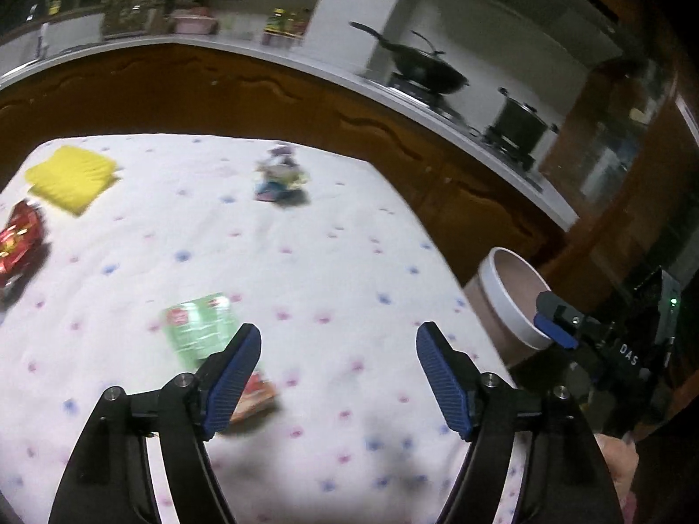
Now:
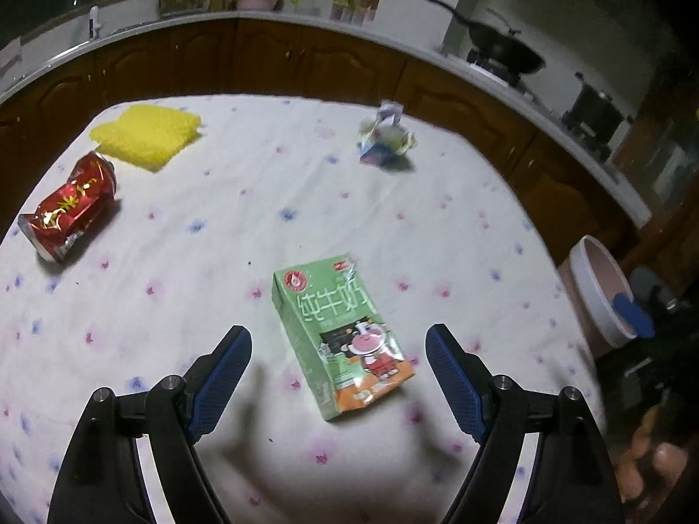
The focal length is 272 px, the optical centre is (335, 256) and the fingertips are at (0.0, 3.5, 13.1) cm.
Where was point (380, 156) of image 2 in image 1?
[275, 192]
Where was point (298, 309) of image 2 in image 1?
[177, 341]
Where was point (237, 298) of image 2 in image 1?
[139, 332]
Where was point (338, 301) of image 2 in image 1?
[214, 332]
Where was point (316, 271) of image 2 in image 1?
[196, 308]
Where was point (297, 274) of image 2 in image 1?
[179, 311]
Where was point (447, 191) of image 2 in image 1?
[340, 220]
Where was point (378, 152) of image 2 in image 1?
[272, 189]
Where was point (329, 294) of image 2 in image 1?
[206, 327]
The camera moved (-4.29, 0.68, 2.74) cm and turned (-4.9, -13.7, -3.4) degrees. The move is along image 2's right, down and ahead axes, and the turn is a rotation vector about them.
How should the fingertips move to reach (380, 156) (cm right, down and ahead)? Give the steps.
Same point in image 1: (275, 192)
Lens distortion: too large to triangulate
Depth ≈ 28.2 cm
Right of the camera ≈ 4.9 cm
Down from the camera ≈ -11.0 cm
Offset = (right, down, depth) - fingertips = (4.9, -11.0, 28.2) - (0.0, 3.5, 13.1) = (4.9, -14.5, 15.1) cm
Would closing now pinch that exact spot? no
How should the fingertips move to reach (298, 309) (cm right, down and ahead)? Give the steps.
Same point in image 1: (177, 341)
Lens distortion: too large to triangulate
Depth ≈ 13.9 cm
Right of the camera = (x - centre x) · depth / focal length = (298 - 335) · 13.9 / 272 = -1.9 cm
Down from the camera = (y - centre y) · depth / focal length = (309 - 256) · 13.9 / 272 = 2.7 cm
Offset = (right, down, depth) - fingertips = (-1.9, 2.7, 13.9) - (0.0, 3.5, 13.1) = (-1.9, -0.8, 0.8) cm
Would closing now pinch that exact spot? maybe
